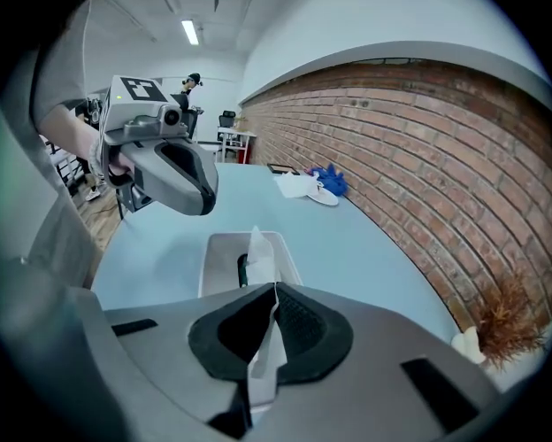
> How far into the scene is pixel [287, 332], counting from the camera (cm)? Reply in plain English.
Pixel [287, 332] is at a depth of 8.2 cm.
> Estimate depth: pixel [212, 229]. (Unit: cm) Reply in plain English.
Pixel [212, 229] is at a depth of 28.1 cm.
> Depth of pixel [285, 241] from the viewer (cm)? Reply in plain English.
Measured from the camera, pixel [285, 241] is 30.4 cm away.
> Next, the distance between pixel [235, 111] and pixel [285, 241]. (Unit: cm) Reply in plain English.
Pixel [235, 111] and pixel [285, 241] sit about 433.5 cm from each other.
